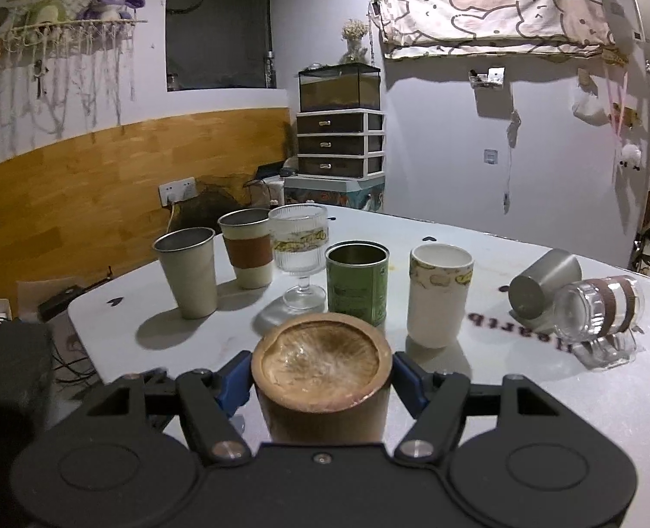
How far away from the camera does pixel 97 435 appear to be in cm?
4.9

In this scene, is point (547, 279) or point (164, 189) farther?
point (164, 189)

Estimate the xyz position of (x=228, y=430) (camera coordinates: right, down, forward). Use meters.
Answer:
(-0.021, 0.036, 0.061)

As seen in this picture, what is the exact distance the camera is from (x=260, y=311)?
1.349 ft

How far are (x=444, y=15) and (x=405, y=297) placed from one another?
46.41 inches

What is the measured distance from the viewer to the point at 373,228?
27.52 inches

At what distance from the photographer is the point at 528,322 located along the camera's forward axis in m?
0.348

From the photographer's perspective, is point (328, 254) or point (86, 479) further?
point (328, 254)

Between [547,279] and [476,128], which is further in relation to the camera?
[476,128]

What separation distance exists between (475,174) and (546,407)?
127.0 centimetres

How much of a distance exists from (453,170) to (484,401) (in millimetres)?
1283

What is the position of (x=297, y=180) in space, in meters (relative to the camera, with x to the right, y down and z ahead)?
(-0.114, -0.353, 1.325)

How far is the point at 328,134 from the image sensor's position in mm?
1236

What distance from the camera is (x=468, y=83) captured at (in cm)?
100.8

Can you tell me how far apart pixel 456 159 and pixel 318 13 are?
3.251ft

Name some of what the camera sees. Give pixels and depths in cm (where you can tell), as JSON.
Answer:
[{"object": "green tin", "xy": [357, 283], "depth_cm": 34.3}, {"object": "ribbed glass goblet", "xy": [299, 255]}, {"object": "glass jar", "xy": [599, 309]}, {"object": "brown bamboo cup", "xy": [321, 388]}, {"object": "white patterned cup", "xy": [439, 296], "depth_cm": 28.8}, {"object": "white table", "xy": [515, 357], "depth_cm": 29.5}]

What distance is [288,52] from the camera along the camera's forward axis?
4.652 feet

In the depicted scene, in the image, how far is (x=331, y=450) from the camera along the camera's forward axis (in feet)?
0.182
